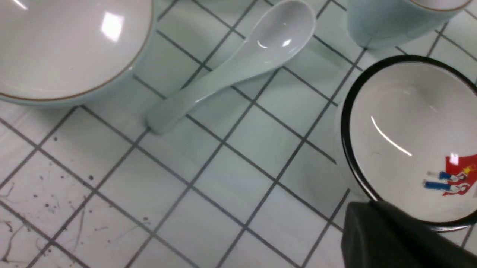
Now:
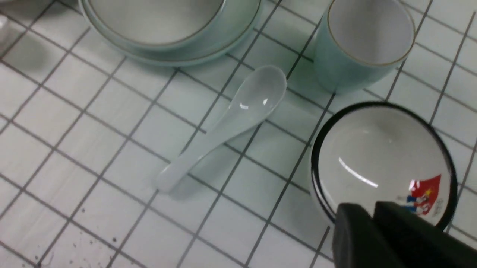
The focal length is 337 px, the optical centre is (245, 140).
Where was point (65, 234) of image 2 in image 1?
[31, 163]
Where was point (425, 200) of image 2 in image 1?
[462, 179]
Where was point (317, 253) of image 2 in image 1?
[329, 222]
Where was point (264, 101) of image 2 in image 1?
[286, 42]
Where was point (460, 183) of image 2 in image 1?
out of view
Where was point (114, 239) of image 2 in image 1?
[90, 177]
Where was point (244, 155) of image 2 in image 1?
[255, 103]
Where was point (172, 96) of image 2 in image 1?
[174, 24]
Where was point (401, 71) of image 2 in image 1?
[442, 35]
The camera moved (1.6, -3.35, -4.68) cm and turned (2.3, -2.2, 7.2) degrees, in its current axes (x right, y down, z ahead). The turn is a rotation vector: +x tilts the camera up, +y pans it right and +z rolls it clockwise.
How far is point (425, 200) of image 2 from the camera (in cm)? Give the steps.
Match in image 1: (462, 179)
Lens distortion: small
Without the rotation = (462, 179) rotated by (-2.3, 2.2, -7.2) degrees = (486, 165)
Disparity in x = 486 - 425 = 61 px
Pixels from centre = 486 - 245 = 241 px
Depth = (focal length · move right - pixels from centre · move ahead) / disparity = (337 · 1.6 - 241 · (-4.68)) / 61 = (539.2 - (-1127.88)) / 61 = 1667.08 / 61 = 27.3 cm
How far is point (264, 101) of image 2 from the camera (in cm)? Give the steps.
Match in image 1: (286, 42)
Lens distortion: small
Without the rotation = (286, 42) rotated by (-2.3, 2.2, -7.2) degrees = (287, 51)
Disparity in y = 51 - 101 = -50 px
Pixels from centre = 51 - 140 = -89 px
Depth = (focal length · move down - pixels from centre · move ahead) / disparity = (337 · (-3.35) - (-89) · (-4.68)) / (-50) = (-1128.95 - 416.52) / (-50) = -1545.47 / (-50) = 30.9 cm
